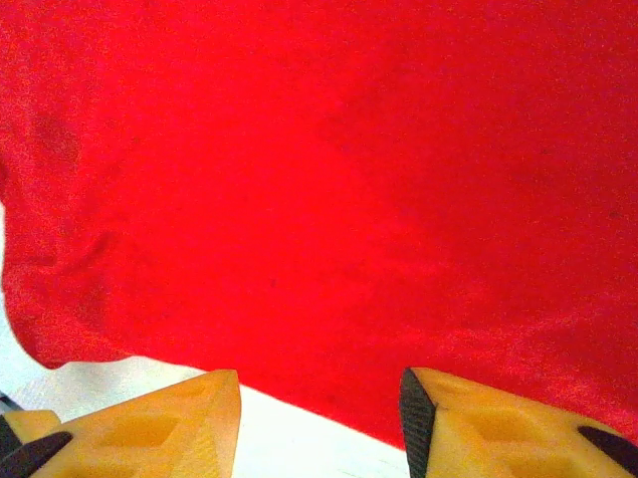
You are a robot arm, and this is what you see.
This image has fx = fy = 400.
Operator: Estimate how far from the lens pixel 137,144 is. Answer in millimeters.
Robot: 225 mm.
Operator: Could you estimate how far pixel 89,433 is from the camera, in millimeters?
Robot: 62 mm.
Operator: What's the z-distance of pixel 30,403 from the camera, in millimeters?
Robot: 473 mm.
Operator: nearer the camera? pixel 74,384 or pixel 479,291
Robot: Pixel 479,291.
Operator: how about pixel 406,249, is it farther than 290 mm from the camera
(Y/N)
Robot: N.
Operator: Could you estimate how far pixel 414,235 is from the camera, in millimeters?
Robot: 150 mm.
Operator: Quick check: how far is pixel 137,144 from pixel 89,433, in millimeters?
Robot: 196 mm.
